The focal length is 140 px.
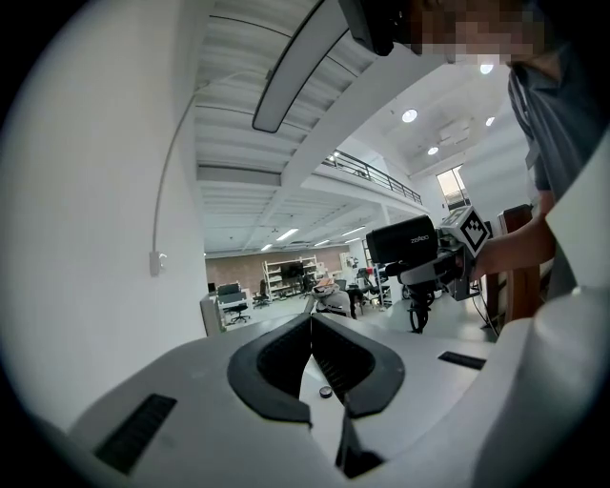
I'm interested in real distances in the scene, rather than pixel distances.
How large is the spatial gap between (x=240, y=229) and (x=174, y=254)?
3.257m

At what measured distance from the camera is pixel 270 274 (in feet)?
17.692

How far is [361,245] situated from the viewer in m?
5.930

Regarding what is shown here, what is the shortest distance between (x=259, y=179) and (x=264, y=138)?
575 millimetres

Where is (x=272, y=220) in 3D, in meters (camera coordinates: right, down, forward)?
(-0.908, -0.640, 3.721)

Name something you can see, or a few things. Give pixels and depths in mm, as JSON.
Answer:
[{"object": "dryer", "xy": [405, 242], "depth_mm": 220}]

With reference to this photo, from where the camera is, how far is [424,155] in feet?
17.268

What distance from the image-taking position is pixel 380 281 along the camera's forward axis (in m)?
3.548

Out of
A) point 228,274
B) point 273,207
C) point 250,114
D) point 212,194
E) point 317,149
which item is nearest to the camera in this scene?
point 250,114

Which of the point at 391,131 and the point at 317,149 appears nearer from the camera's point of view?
the point at 317,149

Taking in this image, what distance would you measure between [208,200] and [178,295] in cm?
201.0

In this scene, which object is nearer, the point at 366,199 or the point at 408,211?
the point at 366,199

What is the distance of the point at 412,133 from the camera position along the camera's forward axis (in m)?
4.195

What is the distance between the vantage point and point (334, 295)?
2088 millimetres

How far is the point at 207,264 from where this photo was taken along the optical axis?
500.5cm

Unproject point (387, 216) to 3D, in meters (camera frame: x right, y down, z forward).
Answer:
(1.933, -0.668, 3.142)

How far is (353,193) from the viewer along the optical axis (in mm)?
2566

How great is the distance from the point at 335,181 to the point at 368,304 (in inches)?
133.37
